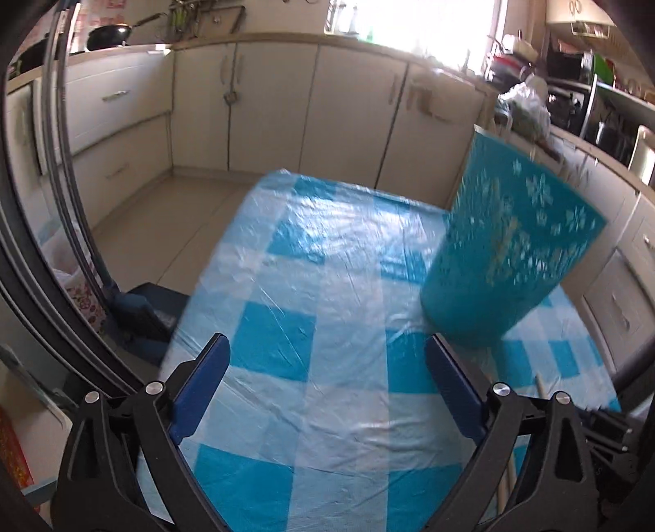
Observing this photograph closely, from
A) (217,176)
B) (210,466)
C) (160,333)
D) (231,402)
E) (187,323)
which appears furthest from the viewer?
(217,176)

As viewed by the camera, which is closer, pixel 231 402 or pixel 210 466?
pixel 210 466

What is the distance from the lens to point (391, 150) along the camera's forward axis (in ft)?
3.314

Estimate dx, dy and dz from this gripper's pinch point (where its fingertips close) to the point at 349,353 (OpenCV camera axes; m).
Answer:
(0.017, 0.028, 0.043)

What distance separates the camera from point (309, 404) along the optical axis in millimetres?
140

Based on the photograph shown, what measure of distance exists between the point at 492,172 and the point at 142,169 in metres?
1.349

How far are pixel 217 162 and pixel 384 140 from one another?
2.724 feet

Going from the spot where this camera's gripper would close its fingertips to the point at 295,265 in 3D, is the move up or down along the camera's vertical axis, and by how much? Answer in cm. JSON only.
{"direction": "up", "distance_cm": 3.5}

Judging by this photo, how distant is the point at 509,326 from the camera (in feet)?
0.550

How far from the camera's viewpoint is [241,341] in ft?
0.536

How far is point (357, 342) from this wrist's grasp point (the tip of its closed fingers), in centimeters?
6.0

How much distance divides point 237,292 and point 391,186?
1089 millimetres

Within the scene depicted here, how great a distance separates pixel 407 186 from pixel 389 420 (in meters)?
1.143

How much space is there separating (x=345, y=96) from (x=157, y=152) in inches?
37.91

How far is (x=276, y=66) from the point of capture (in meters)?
0.804

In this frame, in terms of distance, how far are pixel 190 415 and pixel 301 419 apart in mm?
81

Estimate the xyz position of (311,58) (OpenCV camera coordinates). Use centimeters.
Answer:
(-6.0, -85.5, 77.4)

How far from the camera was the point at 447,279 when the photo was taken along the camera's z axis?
0.605 ft

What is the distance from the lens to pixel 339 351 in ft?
0.568

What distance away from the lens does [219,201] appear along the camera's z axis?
42.59 inches

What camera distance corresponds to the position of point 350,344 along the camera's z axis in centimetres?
18.0

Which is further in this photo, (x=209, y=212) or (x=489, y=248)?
(x=209, y=212)

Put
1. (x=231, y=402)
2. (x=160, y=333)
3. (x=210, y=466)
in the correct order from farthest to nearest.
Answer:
(x=160, y=333) → (x=231, y=402) → (x=210, y=466)

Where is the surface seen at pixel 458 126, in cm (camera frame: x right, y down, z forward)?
(58.1, -61.4, 86.9)

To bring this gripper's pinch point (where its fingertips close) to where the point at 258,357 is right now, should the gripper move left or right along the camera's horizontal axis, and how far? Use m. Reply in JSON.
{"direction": "left", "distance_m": 0.045}

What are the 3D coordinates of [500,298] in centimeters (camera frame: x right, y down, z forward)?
(12.5, 2.3, 14.8)

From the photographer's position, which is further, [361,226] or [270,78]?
[270,78]
